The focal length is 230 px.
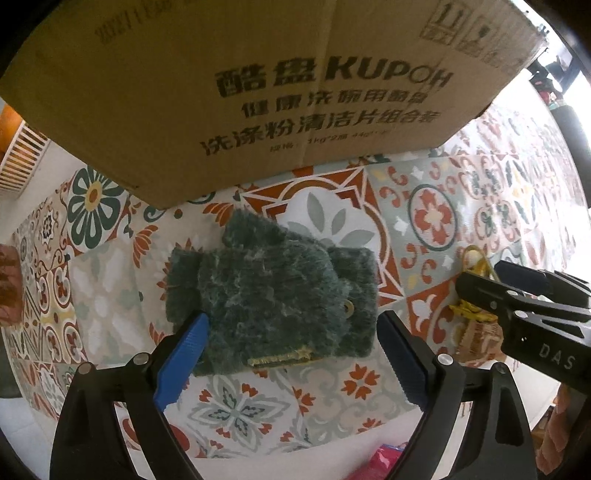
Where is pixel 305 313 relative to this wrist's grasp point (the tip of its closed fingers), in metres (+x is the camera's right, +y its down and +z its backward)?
(0.007, -0.003, 0.019)

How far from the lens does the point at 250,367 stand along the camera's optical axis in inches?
4.37

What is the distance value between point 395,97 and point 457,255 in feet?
0.441

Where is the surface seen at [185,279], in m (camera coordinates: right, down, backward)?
(-0.060, 0.016, -0.116)

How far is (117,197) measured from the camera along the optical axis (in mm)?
146

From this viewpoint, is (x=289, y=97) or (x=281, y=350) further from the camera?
(x=281, y=350)

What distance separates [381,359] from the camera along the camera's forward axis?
0.141 meters

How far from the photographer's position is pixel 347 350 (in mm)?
117

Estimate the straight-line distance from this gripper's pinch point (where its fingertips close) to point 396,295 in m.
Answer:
0.075

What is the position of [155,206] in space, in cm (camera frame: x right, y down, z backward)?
(-9.1, -3.0, -13.0)

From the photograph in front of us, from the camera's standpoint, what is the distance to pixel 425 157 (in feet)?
0.525

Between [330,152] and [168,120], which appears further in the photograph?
[330,152]

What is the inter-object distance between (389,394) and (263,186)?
18.2cm

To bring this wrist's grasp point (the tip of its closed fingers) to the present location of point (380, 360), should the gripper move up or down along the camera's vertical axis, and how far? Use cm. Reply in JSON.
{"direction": "down", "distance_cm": 4.3}

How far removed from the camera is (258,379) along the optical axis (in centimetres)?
13.6

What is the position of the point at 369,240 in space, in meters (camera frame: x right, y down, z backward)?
(0.053, -0.007, -0.150)

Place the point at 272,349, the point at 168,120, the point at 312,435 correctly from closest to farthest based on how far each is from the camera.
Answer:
1. the point at 168,120
2. the point at 272,349
3. the point at 312,435

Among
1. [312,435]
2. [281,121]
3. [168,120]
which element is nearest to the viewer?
[168,120]

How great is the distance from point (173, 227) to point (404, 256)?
167 millimetres

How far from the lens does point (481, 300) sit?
0.337ft

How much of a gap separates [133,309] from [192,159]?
0.121 m

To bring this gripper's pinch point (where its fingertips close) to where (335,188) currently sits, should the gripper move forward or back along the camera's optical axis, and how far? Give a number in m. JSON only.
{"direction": "forward", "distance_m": 0.022}

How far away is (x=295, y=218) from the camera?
14.9 cm

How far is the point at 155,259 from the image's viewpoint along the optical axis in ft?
0.468

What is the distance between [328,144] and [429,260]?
0.112 m

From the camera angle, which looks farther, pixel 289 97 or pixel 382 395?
pixel 382 395

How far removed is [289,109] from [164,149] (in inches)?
2.22
